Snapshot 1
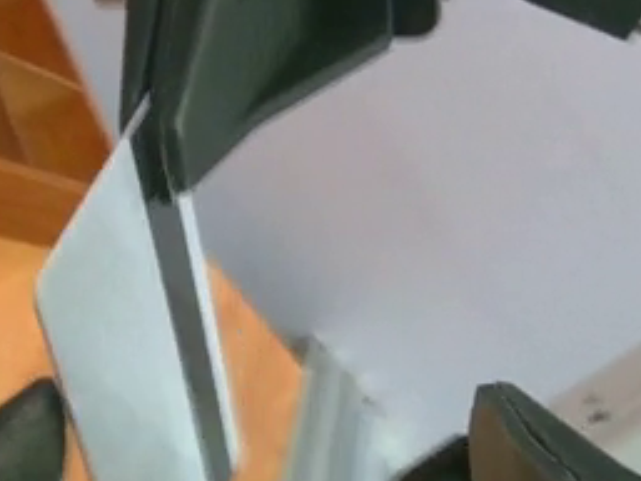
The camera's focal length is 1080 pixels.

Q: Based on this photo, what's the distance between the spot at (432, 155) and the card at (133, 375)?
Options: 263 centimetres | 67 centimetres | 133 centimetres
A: 67 centimetres
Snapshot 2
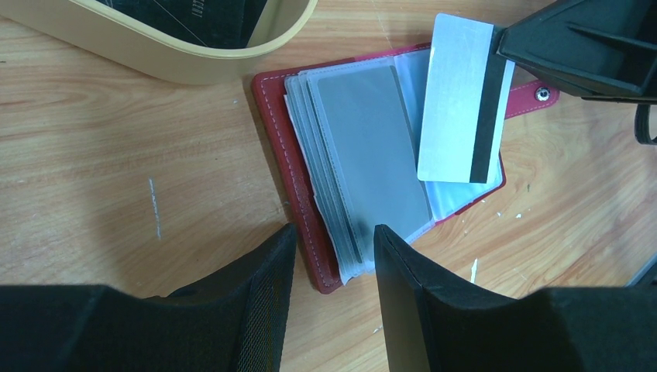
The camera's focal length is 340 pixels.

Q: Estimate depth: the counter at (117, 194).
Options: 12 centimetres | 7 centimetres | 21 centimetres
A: 12 centimetres
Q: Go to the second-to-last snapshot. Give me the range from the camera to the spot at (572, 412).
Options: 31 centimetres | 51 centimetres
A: 51 centimetres
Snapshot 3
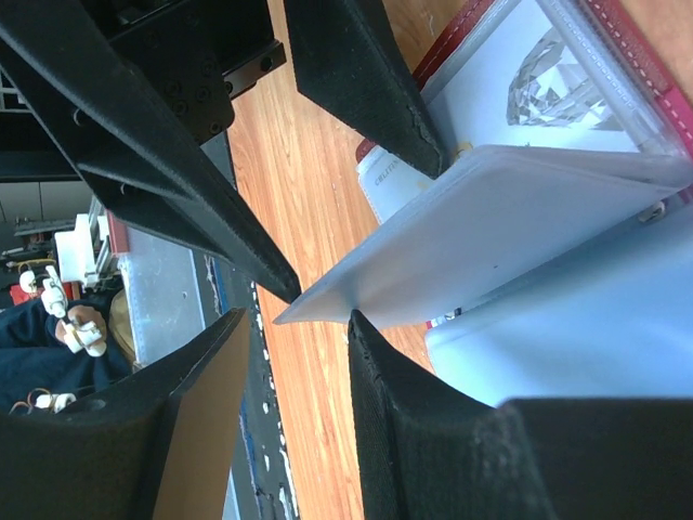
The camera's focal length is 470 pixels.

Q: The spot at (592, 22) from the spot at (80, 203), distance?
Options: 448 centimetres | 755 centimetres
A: 448 centimetres
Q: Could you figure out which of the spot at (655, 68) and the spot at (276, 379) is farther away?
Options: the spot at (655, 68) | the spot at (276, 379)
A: the spot at (276, 379)
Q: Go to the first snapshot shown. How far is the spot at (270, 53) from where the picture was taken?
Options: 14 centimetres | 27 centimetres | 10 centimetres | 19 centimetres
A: 19 centimetres
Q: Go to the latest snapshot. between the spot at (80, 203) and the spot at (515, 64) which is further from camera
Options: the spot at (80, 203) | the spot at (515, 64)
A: the spot at (80, 203)
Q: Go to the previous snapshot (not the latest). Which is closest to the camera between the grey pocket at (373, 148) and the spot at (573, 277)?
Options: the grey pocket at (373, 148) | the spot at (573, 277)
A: the grey pocket at (373, 148)
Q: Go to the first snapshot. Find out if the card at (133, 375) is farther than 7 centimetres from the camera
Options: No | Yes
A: Yes
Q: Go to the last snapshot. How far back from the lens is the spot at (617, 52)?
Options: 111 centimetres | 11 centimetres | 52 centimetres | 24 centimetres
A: 11 centimetres
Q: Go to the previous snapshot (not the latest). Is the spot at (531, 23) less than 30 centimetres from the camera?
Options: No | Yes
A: Yes
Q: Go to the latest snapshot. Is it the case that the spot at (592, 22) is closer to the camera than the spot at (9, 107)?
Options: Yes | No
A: Yes
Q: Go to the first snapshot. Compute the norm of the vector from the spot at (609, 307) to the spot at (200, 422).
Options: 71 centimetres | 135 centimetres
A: 71 centimetres
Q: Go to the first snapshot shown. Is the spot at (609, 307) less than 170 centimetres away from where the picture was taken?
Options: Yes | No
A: Yes
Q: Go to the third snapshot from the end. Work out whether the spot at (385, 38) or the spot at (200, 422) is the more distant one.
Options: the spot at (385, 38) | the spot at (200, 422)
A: the spot at (385, 38)
